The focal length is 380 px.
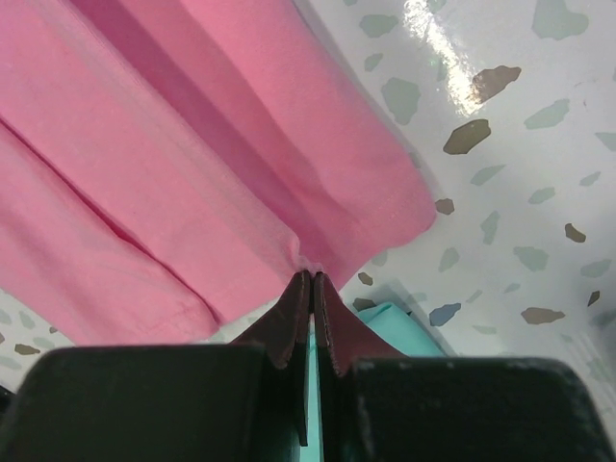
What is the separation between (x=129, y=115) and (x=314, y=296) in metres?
0.126

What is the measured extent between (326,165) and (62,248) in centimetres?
16.2

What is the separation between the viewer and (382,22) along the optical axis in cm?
14.5

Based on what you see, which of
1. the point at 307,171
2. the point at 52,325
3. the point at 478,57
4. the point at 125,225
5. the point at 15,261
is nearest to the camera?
the point at 478,57

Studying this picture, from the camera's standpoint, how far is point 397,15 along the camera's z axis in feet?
0.470

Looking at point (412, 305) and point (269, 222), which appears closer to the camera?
point (269, 222)

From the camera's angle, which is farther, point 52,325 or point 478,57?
point 52,325

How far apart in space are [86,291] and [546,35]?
0.880ft

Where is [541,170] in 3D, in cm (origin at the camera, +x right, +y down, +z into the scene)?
(10.1, -3.0, 16.8)

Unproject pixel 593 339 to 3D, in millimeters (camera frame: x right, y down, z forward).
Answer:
(159, 59, 214)

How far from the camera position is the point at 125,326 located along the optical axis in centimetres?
24.0

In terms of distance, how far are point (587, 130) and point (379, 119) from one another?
0.285 ft

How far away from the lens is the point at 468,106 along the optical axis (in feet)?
0.516

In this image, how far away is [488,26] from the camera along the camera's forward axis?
0.142 meters

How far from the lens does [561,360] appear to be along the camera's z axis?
225 millimetres

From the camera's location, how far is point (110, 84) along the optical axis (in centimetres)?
16.4

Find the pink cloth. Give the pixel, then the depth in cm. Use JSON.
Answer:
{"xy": [193, 163], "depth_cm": 17.7}

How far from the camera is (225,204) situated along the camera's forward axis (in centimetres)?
18.6
